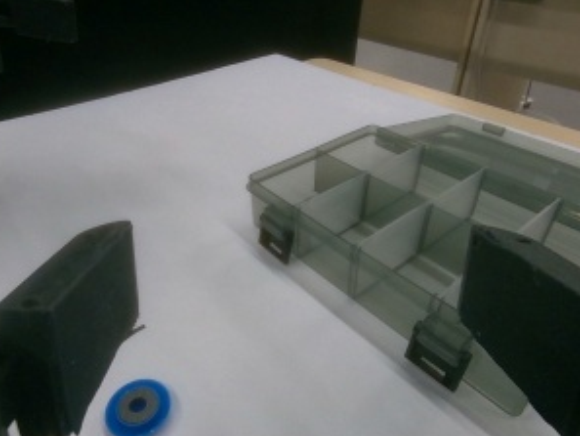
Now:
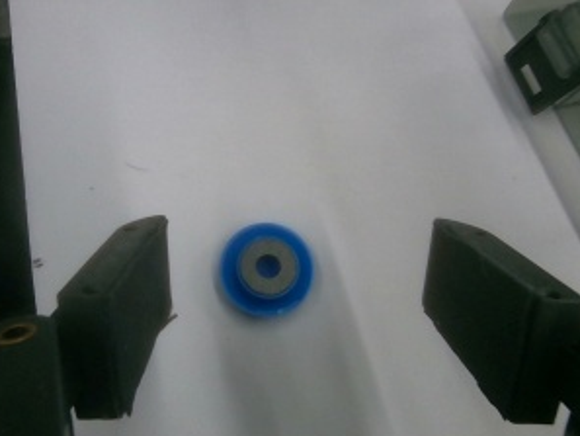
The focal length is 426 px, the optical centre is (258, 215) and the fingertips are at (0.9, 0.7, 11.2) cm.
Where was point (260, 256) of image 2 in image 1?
[136, 398]
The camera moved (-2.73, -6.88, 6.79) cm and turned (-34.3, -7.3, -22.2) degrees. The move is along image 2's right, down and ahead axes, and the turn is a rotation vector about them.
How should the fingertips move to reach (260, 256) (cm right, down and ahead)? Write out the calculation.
Match in image 1: (136, 398)
Lens distortion: small
Without the rotation = (136, 398) rotated by (34.3, 7.3, 22.2) degrees = (189, 91)
Disparity in y = 91 - 256 = -165 px
Pixels from centre = 91 - 215 = -124 px
Depth = (focal length * move down - pixels from centre * move ahead) / disparity = (426 * (-6.88) - (-124) * 6.79) / (-165) = (-2930.88 - (-841.96)) / (-165) = -2088.92 / (-165) = 12.7 cm
Right of the camera = (x - centre x) * depth / focal length = (260 - 258) * 12.7 / 426 = 0.1 cm
Down from the camera = (y - centre y) * depth / focal length = (256 - 215) * 12.7 / 426 = 1.2 cm
From the fingertips = (right, down, depth) - fingertips = (0.1, 1.2, 12.7) - (0.9, 0.7, 11.2) = (-0.8, 0.5, 1.5) cm
Is that point where the fingertips would close? maybe
